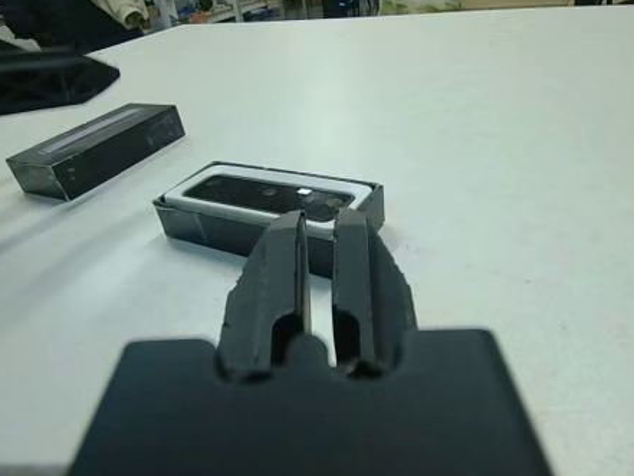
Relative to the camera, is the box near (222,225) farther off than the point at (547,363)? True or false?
True.
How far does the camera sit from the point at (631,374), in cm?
~12.8 cm.
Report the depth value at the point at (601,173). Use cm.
~22.2 cm.
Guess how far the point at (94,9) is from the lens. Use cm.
~201.6 cm.
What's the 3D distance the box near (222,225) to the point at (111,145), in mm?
~159 mm.
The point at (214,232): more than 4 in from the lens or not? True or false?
True.
